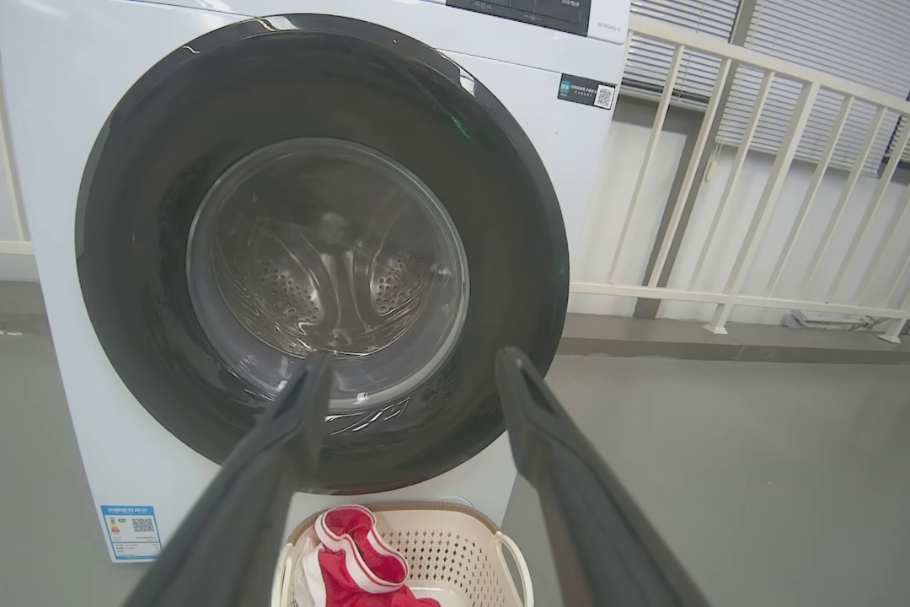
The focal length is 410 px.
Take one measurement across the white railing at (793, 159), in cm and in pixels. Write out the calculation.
Physical size ≈ 87.7 cm
Edges: (760, 307), (814, 70)
Apparent size = √((814 - 760)² + (307 - 70)²) = 243 px
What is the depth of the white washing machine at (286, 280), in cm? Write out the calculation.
Physical size ≈ 53.4 cm
Edges: (41, 280), (567, 280)
Apparent size = 567 - 41 = 526 px
Distance from the camera = focal length × physical size / apparent size = 410 × 53.4 / 526 = 41.6 cm
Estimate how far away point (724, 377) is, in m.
1.391
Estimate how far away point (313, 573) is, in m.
0.484
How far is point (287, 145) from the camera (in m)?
0.398
